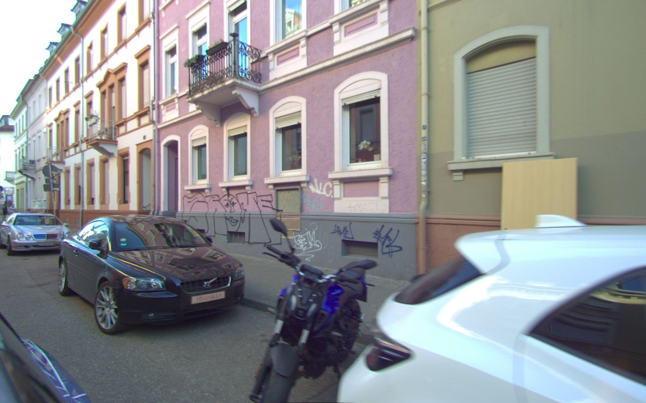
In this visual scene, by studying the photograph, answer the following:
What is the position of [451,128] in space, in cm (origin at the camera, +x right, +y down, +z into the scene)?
(218, -114, 548)

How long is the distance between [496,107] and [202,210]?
8660mm

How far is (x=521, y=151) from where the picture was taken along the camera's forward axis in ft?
16.3

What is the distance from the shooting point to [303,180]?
762 centimetres

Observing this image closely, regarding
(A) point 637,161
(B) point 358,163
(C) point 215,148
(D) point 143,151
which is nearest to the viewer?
(A) point 637,161

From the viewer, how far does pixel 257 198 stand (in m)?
8.90

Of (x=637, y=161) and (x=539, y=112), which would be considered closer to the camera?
(x=637, y=161)

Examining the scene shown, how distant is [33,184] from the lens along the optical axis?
1235 inches

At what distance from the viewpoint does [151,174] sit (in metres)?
14.7

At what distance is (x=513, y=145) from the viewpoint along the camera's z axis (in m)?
5.02

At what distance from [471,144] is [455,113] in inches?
21.9

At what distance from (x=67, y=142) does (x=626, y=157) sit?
28464 millimetres

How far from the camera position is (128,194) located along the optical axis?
15006mm

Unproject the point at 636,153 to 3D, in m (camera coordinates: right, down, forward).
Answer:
(3.81, -0.54, 4.01)

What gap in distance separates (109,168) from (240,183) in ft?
37.2

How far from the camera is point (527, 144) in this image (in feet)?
16.1

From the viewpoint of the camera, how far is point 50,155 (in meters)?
22.7

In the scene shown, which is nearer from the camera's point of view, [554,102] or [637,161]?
[637,161]

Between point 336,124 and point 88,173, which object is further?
point 88,173

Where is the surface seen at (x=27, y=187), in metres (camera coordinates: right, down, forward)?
(-28.68, -1.21, 33.19)

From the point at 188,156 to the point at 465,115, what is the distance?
8946 millimetres

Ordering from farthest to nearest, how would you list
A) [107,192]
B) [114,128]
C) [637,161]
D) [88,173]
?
[88,173] → [107,192] → [114,128] → [637,161]

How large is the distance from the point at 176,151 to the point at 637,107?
13102 mm
